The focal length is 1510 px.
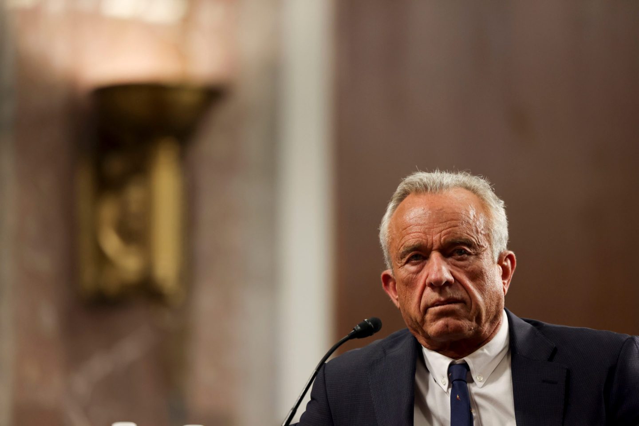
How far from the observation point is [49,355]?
244 inches

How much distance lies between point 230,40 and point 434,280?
288 centimetres

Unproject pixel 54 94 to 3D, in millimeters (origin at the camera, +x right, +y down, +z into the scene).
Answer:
(-1100, -490, 6281)

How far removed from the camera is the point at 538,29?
696 centimetres

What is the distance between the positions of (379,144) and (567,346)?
2831 millimetres

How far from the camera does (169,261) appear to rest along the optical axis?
635cm

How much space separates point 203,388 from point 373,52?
1.70 metres

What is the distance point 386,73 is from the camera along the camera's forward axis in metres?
6.85

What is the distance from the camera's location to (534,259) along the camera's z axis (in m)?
6.80

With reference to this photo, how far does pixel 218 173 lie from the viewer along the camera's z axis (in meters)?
6.53

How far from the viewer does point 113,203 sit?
6.28 metres

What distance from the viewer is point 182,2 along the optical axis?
6441 millimetres

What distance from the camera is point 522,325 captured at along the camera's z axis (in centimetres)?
426

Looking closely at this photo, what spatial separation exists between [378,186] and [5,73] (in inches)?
67.0

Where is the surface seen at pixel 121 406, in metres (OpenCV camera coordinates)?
(-0.82, 0.80, 6.26)

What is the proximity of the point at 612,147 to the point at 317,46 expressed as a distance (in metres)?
1.43

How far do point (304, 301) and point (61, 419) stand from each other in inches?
46.5

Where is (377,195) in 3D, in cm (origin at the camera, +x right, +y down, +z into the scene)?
(26, -8, 674)
